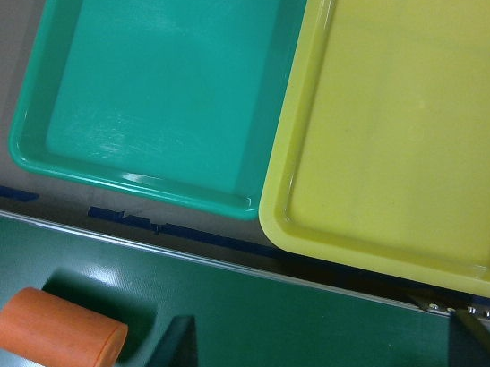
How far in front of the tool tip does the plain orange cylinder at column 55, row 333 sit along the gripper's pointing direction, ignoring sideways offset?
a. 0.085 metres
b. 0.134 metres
b.
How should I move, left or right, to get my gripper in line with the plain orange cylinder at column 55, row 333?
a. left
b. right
a.
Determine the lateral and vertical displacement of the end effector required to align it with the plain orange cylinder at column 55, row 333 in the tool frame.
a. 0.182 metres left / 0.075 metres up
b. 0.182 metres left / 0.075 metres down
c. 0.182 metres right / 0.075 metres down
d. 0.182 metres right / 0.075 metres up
b.
